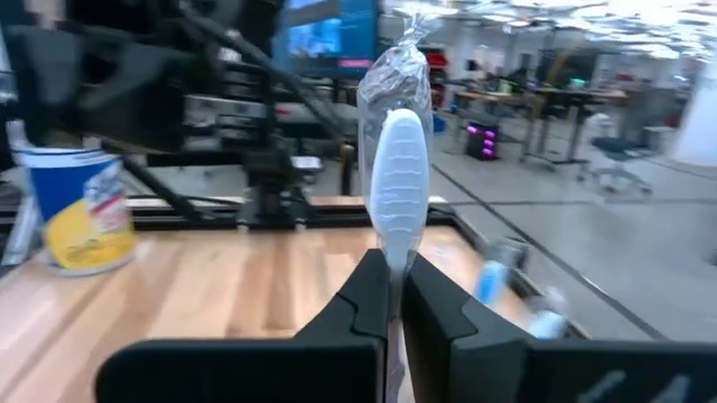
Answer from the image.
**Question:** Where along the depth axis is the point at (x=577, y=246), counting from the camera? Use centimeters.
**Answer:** approximately 272.5 cm

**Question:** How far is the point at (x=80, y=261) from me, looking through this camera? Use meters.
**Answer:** approximately 0.500 m

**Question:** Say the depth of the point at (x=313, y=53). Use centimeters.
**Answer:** approximately 116.5 cm

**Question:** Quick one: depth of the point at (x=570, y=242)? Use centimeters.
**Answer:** approximately 278.1 cm

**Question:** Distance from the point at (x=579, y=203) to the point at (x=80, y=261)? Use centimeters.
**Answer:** approximately 409.9 cm

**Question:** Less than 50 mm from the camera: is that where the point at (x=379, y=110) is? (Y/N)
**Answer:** N

